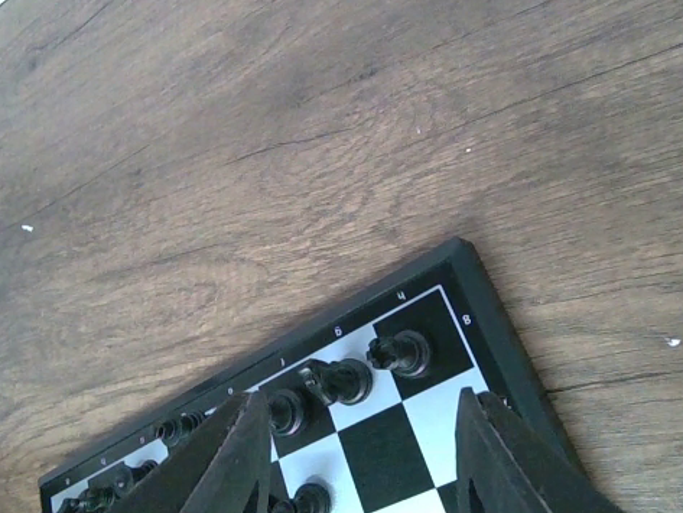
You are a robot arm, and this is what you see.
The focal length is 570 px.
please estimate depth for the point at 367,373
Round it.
22 cm

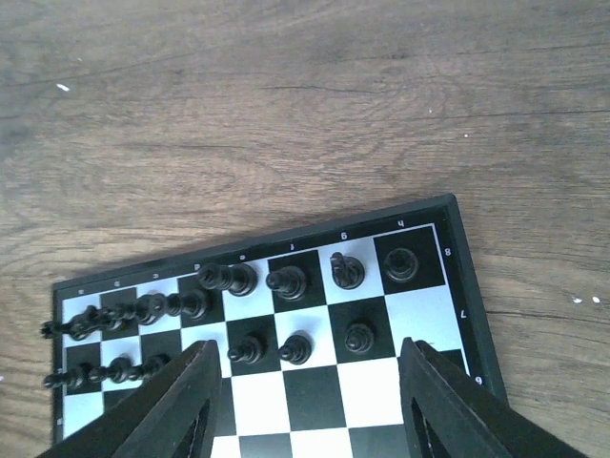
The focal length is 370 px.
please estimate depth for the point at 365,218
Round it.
21 cm

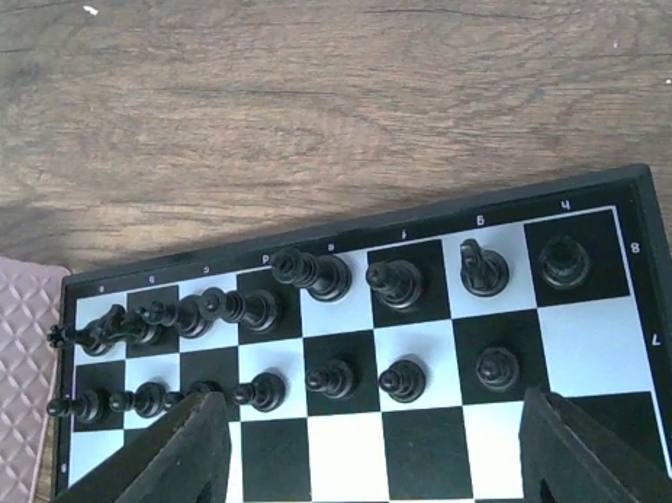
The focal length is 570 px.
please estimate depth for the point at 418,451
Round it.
21 cm

